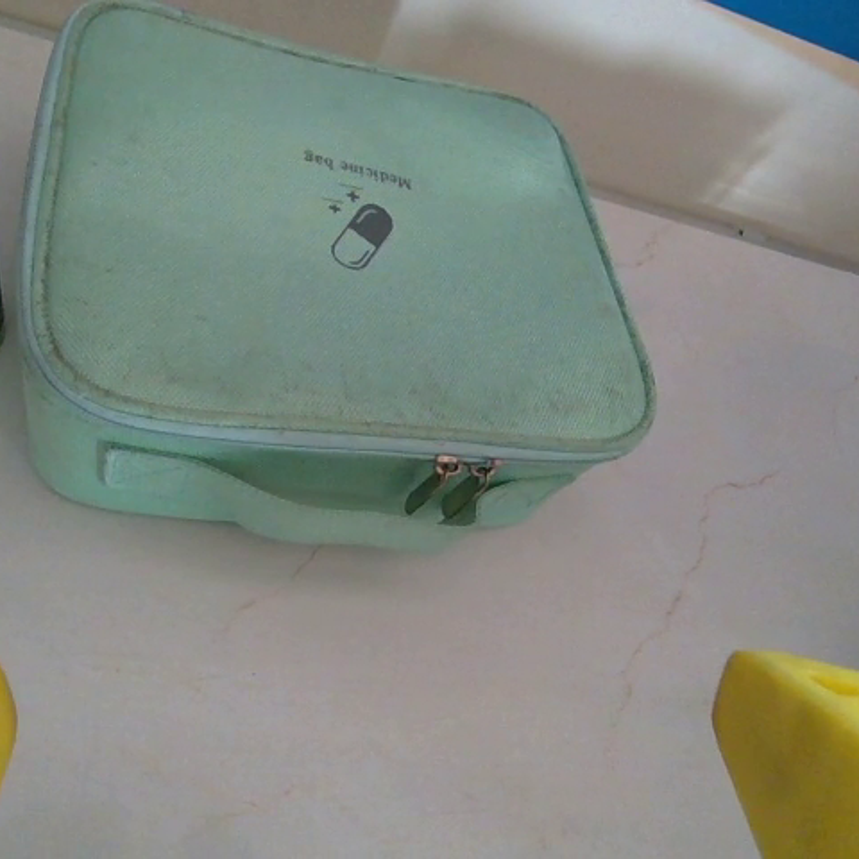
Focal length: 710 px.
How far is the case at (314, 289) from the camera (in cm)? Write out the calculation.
True size ≈ 25.1 cm
Edges: (23, 237), (641, 348)
Size in pixels = √((641 - 23)² + (348 - 237)²) = 628 px
Depth = focal length × true size / size in pixels = 710 × 25.1 / 628 = 28.4 cm
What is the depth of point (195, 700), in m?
0.267
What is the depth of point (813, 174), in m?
0.550
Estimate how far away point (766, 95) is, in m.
0.493
